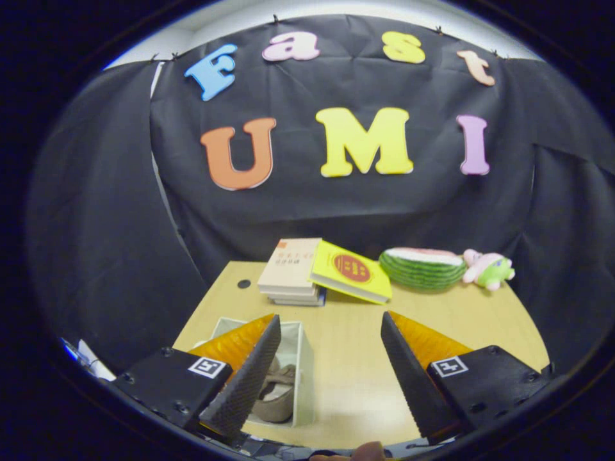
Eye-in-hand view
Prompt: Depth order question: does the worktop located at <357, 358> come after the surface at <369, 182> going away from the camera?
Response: Nope

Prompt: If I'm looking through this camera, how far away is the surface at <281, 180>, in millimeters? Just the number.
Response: 816

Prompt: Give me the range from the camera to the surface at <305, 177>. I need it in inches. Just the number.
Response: 31.5

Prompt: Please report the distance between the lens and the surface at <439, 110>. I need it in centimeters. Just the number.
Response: 58.9

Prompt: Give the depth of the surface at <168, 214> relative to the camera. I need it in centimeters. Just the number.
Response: 88.7

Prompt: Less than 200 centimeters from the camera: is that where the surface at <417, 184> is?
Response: Yep

